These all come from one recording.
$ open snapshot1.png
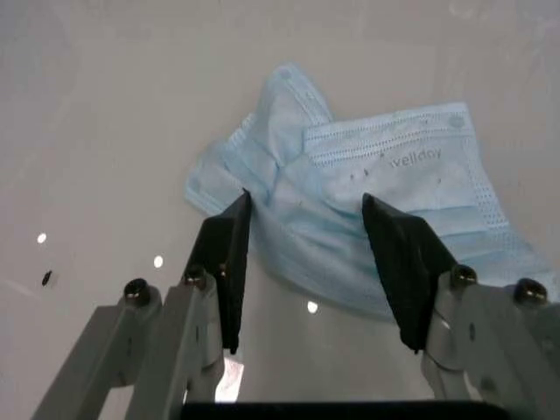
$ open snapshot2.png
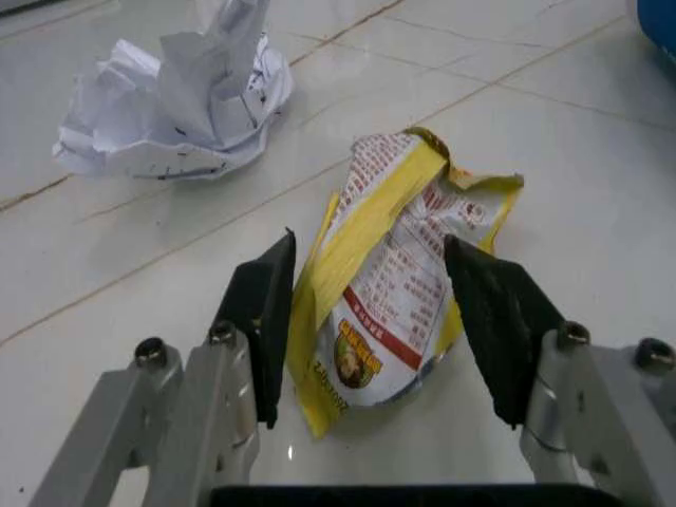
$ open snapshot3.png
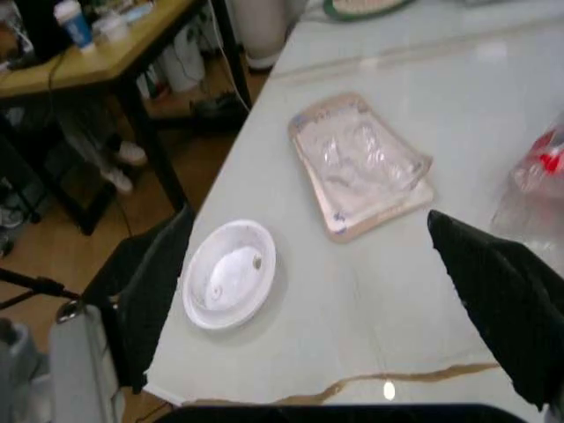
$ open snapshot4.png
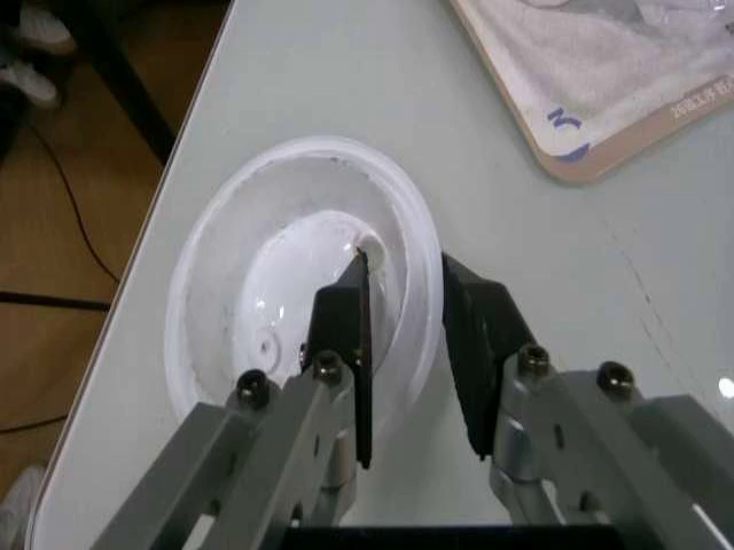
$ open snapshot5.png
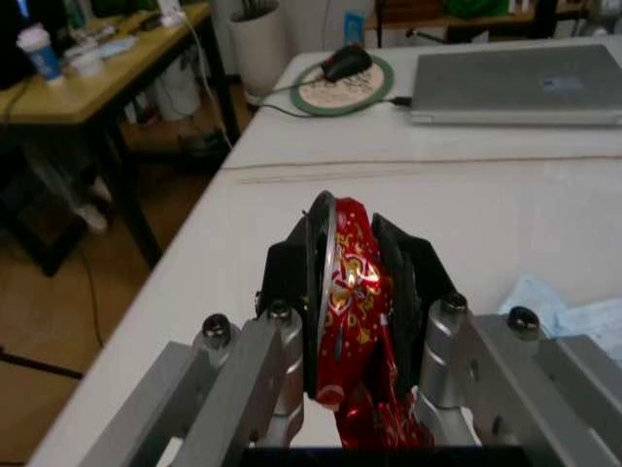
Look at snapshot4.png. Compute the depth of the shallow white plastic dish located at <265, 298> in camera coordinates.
Roughly 14.7 centimeters.
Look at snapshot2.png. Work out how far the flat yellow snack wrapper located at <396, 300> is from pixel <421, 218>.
The distance is about 3.0 centimeters.
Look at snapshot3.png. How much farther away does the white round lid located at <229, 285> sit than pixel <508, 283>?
20.4 centimeters behind.
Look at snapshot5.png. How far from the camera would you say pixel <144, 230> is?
About 120.3 centimeters from the camera.
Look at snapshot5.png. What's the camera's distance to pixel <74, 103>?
Estimated at 96.6 centimeters.
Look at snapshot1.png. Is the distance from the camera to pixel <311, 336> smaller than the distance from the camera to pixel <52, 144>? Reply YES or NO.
YES.
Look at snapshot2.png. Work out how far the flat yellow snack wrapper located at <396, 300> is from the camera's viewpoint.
Approximately 12.3 centimeters.
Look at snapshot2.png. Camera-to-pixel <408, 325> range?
Depth: 12.1 centimeters.
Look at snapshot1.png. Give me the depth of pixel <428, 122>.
14.8 centimeters.
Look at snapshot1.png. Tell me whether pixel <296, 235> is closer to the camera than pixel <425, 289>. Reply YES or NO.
NO.
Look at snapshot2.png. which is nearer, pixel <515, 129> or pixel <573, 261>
Pixel <573, 261> is nearer the lens.
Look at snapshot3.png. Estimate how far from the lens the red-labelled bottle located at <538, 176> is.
I'd estimate 23.7 centimeters.
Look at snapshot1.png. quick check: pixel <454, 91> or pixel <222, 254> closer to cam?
Should be pixel <222, 254>.
